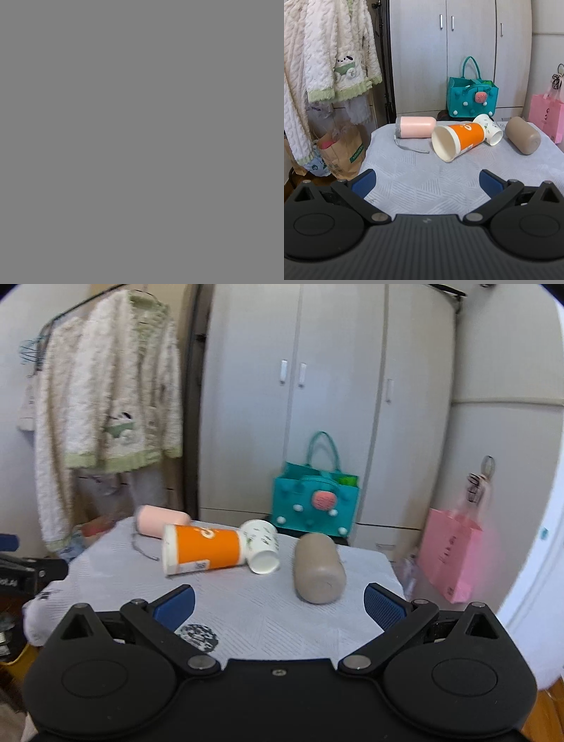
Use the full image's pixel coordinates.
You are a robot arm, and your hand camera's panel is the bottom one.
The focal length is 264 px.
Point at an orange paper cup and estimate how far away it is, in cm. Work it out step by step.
Location: (202, 548)
Edge pixels: (203, 527), (203, 570)
Span in pixels = 570 − 527 = 43 px
Actual span ≈ 7.0 cm
Depth = focal length × actual span ÷ span in pixels = 264 × 7.0 ÷ 43 = 43.0 cm
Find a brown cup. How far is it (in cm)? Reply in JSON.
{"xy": [317, 569], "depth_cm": 37.3}
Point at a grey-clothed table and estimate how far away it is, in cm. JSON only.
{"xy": [254, 618], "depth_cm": 35.5}
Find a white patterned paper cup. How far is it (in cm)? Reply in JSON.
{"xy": [263, 546], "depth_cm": 43.6}
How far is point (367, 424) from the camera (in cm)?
97.7
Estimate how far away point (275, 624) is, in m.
0.35
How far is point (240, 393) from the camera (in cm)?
93.8
